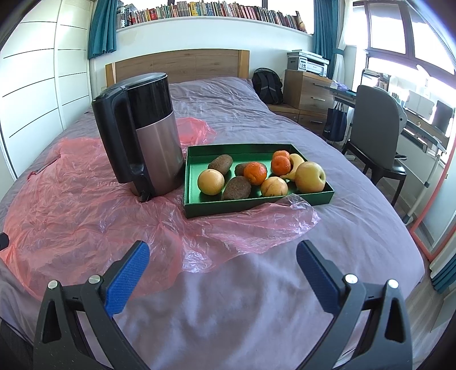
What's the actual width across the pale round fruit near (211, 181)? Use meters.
0.050

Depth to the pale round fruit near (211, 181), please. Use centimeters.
32.2

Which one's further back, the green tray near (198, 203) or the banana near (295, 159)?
banana

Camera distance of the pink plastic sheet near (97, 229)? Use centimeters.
25.0

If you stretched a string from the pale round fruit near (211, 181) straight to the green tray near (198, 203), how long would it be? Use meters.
0.062

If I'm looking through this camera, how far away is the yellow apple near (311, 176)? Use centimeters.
31.2

